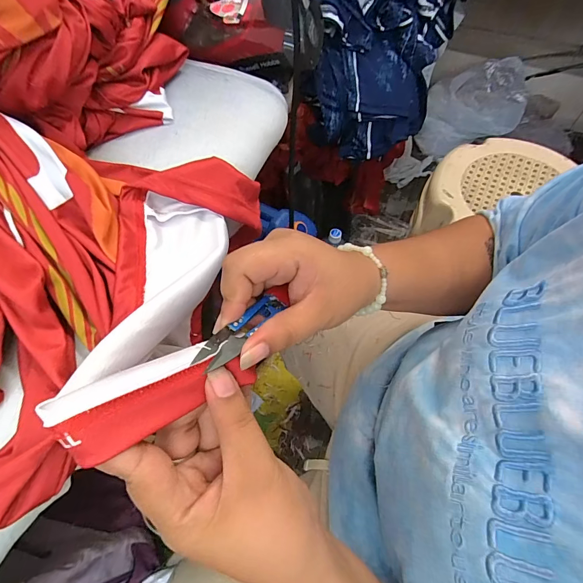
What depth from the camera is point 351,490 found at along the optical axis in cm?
35.0

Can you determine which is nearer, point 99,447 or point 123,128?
point 99,447

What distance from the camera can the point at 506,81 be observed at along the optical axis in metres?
1.304

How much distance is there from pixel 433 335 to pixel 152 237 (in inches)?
11.38

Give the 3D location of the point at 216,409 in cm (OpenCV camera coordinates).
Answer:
(-3.9, 6.2, 18.8)

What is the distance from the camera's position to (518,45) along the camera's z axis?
51.26 inches

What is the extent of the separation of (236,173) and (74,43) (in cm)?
16.6

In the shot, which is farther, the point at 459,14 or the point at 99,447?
the point at 459,14

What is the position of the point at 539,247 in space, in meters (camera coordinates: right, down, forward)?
(0.171, -0.031, 0.248)

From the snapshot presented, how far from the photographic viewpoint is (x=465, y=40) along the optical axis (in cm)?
129.6

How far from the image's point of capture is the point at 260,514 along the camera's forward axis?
0.573 ft

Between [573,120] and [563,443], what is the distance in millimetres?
1700

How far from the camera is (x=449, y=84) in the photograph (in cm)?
130.2

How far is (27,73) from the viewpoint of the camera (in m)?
0.283

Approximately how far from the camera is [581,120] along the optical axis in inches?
54.26

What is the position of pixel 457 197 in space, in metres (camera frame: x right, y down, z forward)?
(0.316, -0.178, 0.684)

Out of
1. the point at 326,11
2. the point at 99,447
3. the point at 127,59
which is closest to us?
the point at 99,447

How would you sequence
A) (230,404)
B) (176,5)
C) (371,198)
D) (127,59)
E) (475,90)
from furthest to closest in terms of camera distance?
1. (475,90)
2. (371,198)
3. (176,5)
4. (127,59)
5. (230,404)

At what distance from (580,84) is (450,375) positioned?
164.1 cm

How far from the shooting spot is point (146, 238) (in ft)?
1.098

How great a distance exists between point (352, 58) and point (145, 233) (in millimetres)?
584

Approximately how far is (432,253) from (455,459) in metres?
0.164

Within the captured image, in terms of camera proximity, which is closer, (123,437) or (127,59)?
(123,437)
